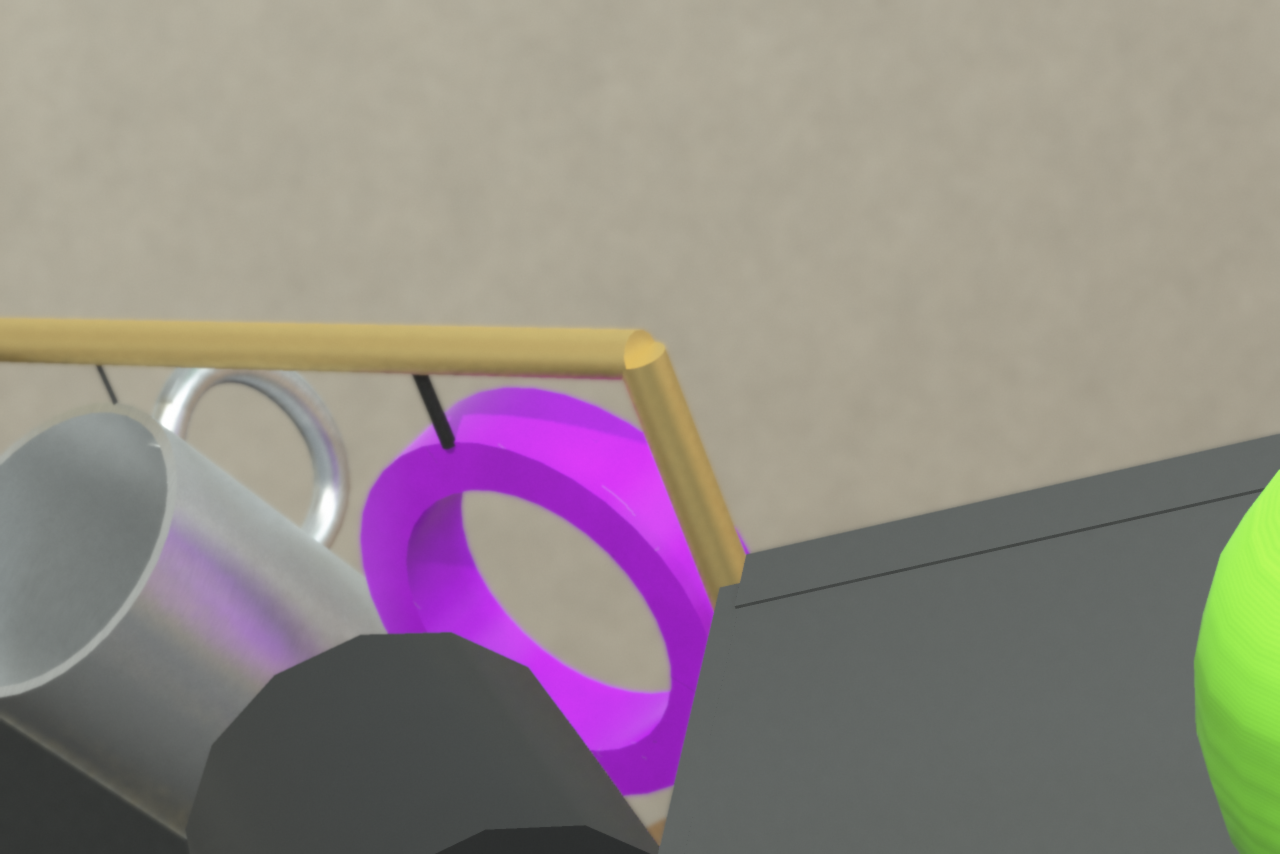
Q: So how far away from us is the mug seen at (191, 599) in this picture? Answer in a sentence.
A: It's roughly 99.2 cm from the lens.
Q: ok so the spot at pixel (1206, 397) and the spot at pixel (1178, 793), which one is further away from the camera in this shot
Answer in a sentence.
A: The spot at pixel (1206, 397) is farther.
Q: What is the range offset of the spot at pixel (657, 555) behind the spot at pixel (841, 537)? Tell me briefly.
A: Around 32.8 cm, I think.
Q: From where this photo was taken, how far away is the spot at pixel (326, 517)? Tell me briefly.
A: About 107.5 cm from the camera.
